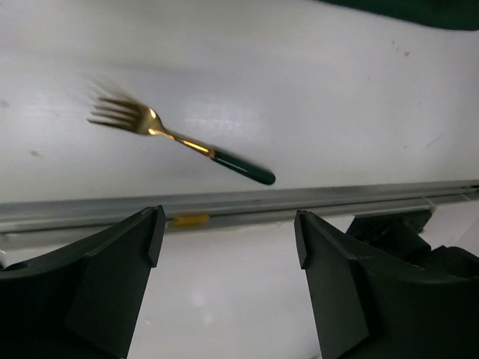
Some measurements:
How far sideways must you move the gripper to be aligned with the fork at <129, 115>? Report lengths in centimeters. 8.0 centimeters left
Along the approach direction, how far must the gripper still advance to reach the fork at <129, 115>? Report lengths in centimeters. approx. 10.0 centimeters
